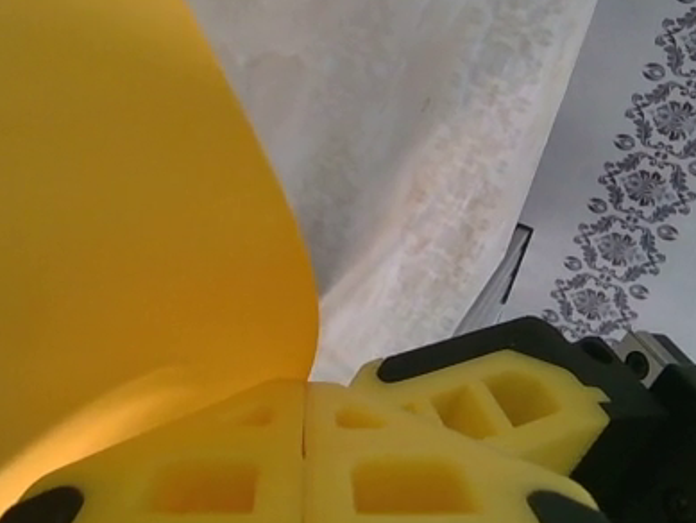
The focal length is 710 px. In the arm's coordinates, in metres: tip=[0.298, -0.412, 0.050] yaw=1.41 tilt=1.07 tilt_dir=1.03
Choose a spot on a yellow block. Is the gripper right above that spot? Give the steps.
Yellow block: pixel (15, 214)
Where the gripper would land: (177, 340)
Gap right in the image ~ -0.011 m
Gap up in the image ~ 0.036 m
Image right, in the arm's axes = (cos(yaw), sin(yaw)) = (cos(1.41), sin(1.41)) = (0.160, 0.987)
Image up, in the arm's axes = (-sin(yaw), cos(yaw)) = (-0.987, 0.160)
Move = gap right * image right + gap up * image up = -0.011 * (0.160, 0.987) + 0.036 * (-0.987, 0.160) = (-0.037, -0.005) m
Goal = tip + move = (0.298, -0.412) + (-0.037, -0.005) = (0.261, -0.417) m
Distance to move = sqrt((-0.037)**2 + (-0.005)**2) = 0.037 m
Lined up (within 0.02 m)? 0.037 >= 0.02, so no
